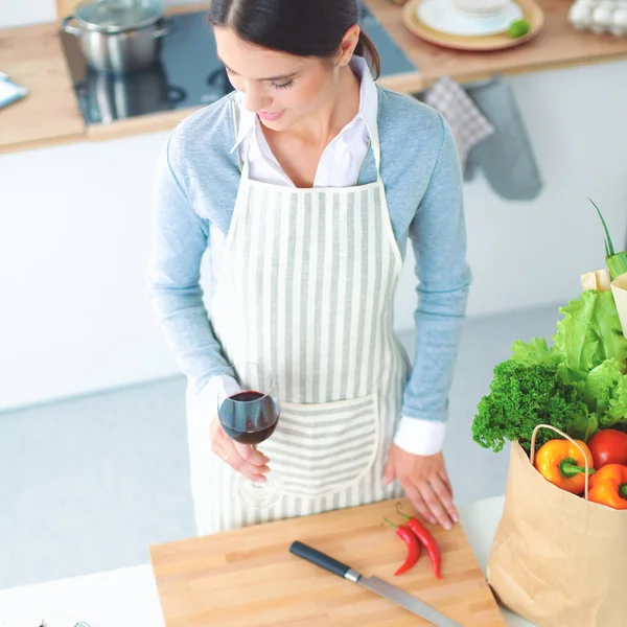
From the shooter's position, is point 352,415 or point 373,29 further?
point 373,29

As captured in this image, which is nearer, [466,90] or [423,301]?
[423,301]

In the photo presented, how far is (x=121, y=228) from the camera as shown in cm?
261

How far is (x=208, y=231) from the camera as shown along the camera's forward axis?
136cm

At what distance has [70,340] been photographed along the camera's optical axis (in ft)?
9.27

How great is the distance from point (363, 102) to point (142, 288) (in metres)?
1.61

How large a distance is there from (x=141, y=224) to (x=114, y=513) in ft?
2.65

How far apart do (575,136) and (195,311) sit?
1.78m

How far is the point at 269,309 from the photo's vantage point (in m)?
1.35

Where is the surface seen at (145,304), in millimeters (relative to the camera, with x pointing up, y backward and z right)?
(27, -2801, -502)

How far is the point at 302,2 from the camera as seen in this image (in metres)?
1.05

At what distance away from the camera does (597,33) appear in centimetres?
261

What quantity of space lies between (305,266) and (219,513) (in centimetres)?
44

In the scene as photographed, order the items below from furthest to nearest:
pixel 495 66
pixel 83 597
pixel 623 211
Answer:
pixel 623 211
pixel 495 66
pixel 83 597

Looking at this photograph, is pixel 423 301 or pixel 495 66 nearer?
pixel 423 301

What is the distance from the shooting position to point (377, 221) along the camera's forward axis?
1.30 meters

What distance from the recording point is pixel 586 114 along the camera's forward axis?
9.12 feet

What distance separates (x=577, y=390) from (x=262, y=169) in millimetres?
508

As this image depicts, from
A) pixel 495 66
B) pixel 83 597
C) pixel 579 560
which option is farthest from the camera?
pixel 495 66

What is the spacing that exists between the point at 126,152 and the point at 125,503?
97cm

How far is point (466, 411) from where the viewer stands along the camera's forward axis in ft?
9.34

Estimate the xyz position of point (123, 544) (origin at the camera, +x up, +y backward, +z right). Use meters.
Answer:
(-0.62, -2.50, -0.51)

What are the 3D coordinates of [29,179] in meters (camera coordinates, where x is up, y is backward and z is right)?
(0.35, -2.46, -0.75)
